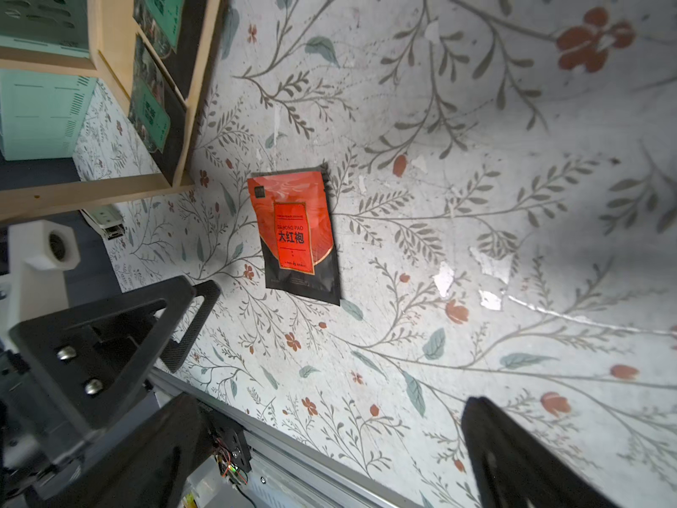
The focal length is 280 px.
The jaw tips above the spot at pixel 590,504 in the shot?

yes

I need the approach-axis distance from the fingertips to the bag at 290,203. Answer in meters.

0.136

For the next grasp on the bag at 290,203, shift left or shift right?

left

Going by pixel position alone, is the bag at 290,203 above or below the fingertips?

above

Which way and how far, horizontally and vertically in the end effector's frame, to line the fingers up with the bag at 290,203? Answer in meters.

left: 0.032, then up: 0.023

